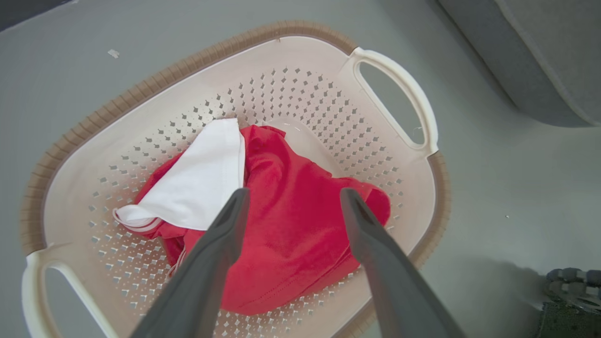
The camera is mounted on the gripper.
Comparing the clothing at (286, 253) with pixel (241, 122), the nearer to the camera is the clothing at (286, 253).
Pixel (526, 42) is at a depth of 30.6 centimetres.
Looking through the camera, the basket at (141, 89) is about 16.2 centimetres away.
